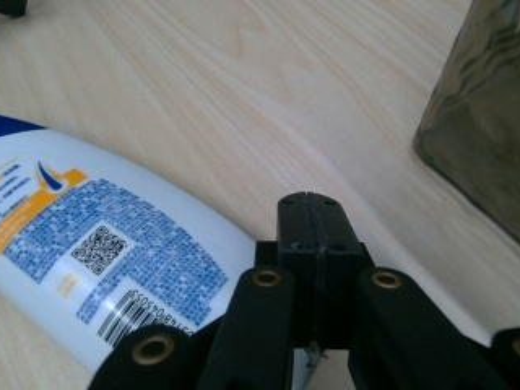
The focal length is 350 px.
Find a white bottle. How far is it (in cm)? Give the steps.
Location: (93, 242)
Endpoints: (18, 305), (116, 157)
Apparent size = √((116 - 18)² + (305 - 157)²) = 178 px
Real size ≈ 6.1 cm
Distance = focal length · real size / apparent size = 350 · 6.1 / 178 = 12.0 cm
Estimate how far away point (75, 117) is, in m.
0.175
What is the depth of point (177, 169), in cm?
15.7
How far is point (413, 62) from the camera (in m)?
0.175
